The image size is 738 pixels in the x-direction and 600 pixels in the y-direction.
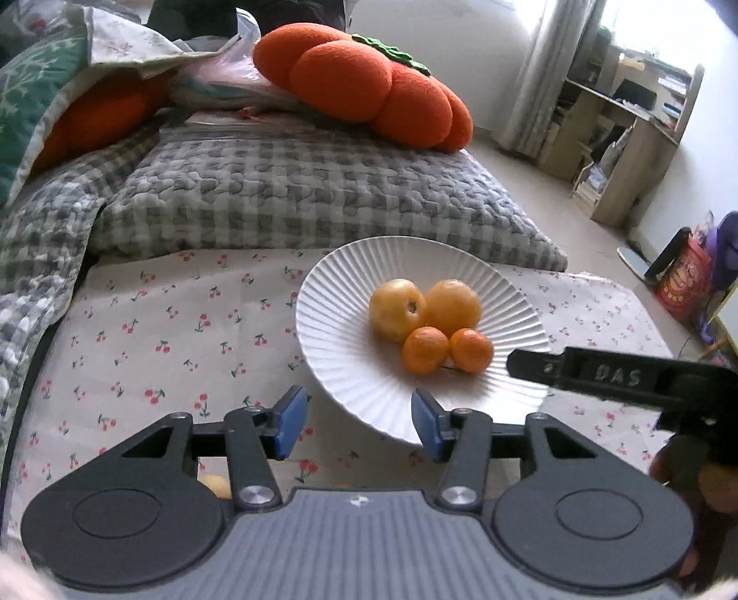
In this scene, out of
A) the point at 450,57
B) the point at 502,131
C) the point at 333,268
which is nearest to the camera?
the point at 333,268

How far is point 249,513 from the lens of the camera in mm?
57

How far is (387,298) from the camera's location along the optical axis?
268 mm

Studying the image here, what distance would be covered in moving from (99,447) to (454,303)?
304 mm

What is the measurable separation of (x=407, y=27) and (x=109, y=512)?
2.412 metres

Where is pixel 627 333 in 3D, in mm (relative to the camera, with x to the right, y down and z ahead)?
(384, 26, 378)

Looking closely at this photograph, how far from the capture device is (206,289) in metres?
0.299

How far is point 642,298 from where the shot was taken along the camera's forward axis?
1152mm

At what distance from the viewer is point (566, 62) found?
144.5 centimetres

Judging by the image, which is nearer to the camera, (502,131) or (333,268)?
(333,268)

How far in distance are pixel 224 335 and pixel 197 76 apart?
45.0 centimetres

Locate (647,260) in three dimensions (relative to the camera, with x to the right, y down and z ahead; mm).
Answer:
(1625, -310, 1399)

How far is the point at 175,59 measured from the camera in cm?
34.5

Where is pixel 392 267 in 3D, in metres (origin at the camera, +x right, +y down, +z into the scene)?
(0.032, -0.045, 0.322)

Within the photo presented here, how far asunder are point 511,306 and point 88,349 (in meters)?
0.392

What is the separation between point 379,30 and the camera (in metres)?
1.586

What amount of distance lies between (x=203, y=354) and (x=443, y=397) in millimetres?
193

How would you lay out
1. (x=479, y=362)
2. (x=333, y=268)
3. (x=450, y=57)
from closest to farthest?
(x=479, y=362) < (x=333, y=268) < (x=450, y=57)

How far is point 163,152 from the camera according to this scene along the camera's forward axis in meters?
0.351

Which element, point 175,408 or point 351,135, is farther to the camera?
point 351,135

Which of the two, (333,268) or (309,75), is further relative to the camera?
(309,75)

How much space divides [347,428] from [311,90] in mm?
385

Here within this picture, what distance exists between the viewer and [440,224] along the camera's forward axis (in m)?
0.377
